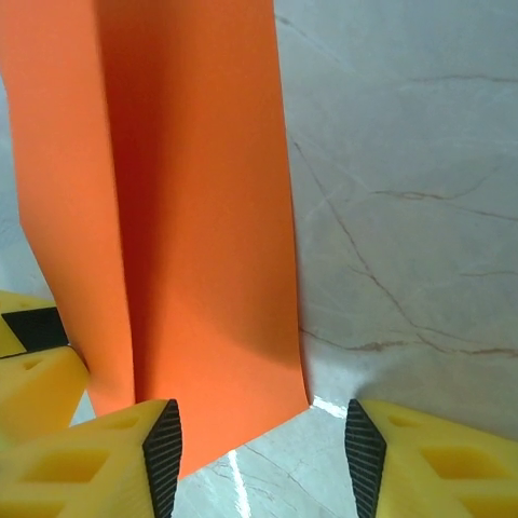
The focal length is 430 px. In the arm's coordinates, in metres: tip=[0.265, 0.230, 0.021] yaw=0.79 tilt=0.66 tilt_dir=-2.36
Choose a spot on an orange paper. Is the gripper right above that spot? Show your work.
Orange paper: at (147, 101)
Going straight down, the gripper lands at: (293, 389)
Offset right in the image ≈ -0.037 m
Offset up in the image ≈ 0.063 m
Image right, in the arm's axes = (cos(yaw), sin(yaw)) = (cos(0.79), sin(0.79)) = (0.704, 0.710)
Image up, in the arm's axes = (-sin(yaw), cos(yaw)) = (-0.710, 0.704)
Move = offset right · image right + offset up · image up = -0.037 · (0.704, 0.710) + 0.063 · (-0.710, 0.704) = (-0.071, 0.018) m
Goal = tip + move = (0.265, 0.230) + (-0.071, 0.018) = (0.194, 0.248) m
Distance to move = √((-0.071)² + 0.018²) = 0.073 m
Lined up (within 0.02 m)? 0.073 ≥ 0.02, so no
